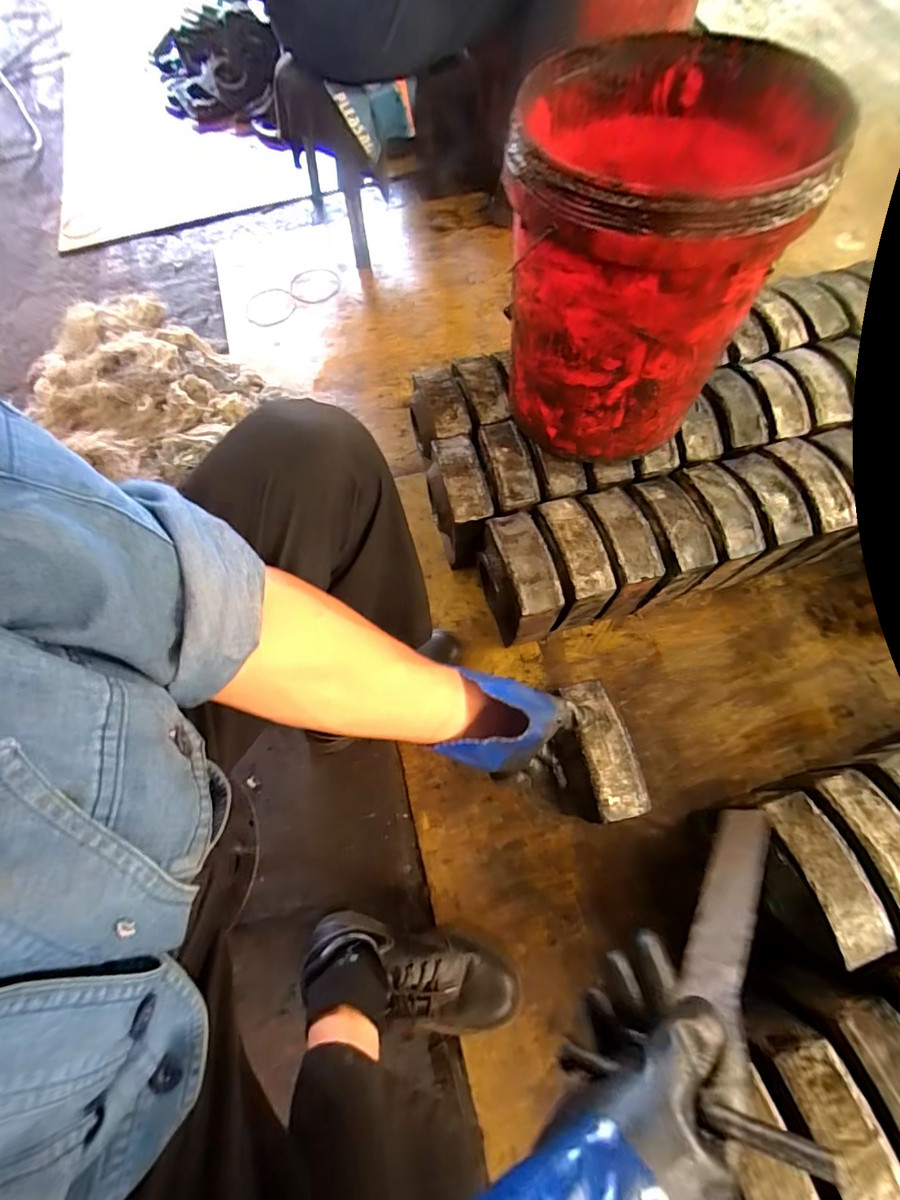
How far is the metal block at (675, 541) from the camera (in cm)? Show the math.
Edge pixels: (666, 477), (672, 599)
Actual span: about 19.3 cm
Span in the image = sqrt((672 - 666)^2 + (599 - 477)^2) = 122 px
Focal length: about 470 px
Depth = focal length * actual span / span in the image = 470 * 19.3 / 122 = 74.4 cm
